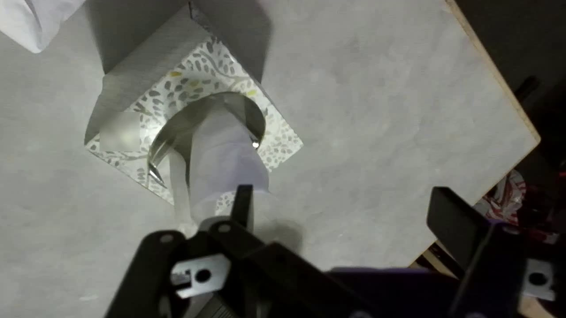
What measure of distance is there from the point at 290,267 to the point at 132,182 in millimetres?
349

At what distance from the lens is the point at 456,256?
13.7 cm

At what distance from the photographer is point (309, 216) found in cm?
51.7

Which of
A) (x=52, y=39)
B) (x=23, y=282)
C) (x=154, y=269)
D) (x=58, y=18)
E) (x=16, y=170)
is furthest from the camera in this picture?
(x=23, y=282)

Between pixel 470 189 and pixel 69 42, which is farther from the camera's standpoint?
pixel 470 189

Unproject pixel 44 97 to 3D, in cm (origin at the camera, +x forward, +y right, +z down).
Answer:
(30.8, -22.5, -6.0)

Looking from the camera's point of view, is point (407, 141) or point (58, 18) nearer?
point (58, 18)

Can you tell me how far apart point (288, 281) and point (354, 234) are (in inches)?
20.80

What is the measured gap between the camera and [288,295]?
3.14 inches

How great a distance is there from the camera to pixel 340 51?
37.8 cm

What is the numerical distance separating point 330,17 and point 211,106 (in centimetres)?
20.5

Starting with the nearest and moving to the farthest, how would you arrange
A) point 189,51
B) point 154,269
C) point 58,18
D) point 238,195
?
point 154,269, point 238,195, point 189,51, point 58,18

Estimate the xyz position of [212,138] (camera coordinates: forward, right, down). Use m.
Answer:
(0.208, -0.046, -0.014)

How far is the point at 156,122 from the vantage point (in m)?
0.213

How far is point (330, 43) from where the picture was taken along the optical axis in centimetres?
36.8

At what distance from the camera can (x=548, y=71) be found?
1.720 metres

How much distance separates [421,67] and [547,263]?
366 millimetres

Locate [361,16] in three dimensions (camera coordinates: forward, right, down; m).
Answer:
(0.363, 0.088, -0.161)

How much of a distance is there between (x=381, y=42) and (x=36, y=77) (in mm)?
362

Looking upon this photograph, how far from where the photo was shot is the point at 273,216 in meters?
0.490

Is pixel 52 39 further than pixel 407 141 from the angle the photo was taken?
No

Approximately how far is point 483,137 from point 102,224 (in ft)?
1.963

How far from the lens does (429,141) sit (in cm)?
51.4
